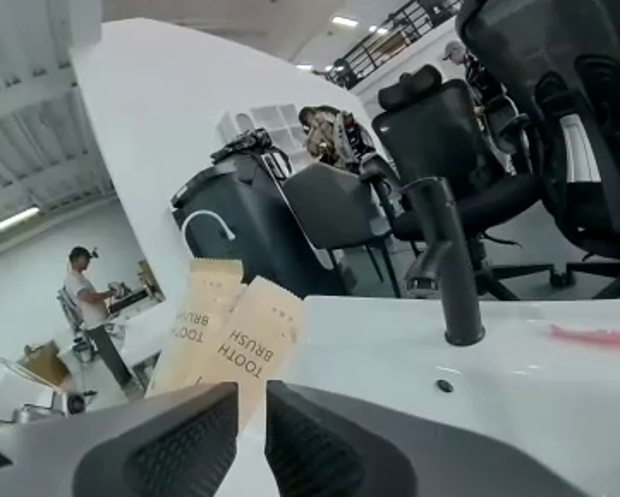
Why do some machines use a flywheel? A flywheel stores rotational energy and helps keep the machine's speed steady.
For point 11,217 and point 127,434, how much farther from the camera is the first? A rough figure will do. 2065mm.
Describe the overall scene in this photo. The camera looks past two dark gripper fingers at a white surface with a black faucet and some tan printed packets. Behind it are several dark chairs in a large, bright indoor workspace. A few people can be seen in the background, including one on the left wearing a light shirt.
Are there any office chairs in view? Yes, there are.
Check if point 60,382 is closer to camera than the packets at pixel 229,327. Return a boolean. False
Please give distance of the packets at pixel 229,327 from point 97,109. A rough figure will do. 1867mm.
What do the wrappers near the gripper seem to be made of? Brown paper
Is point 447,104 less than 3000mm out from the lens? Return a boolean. True
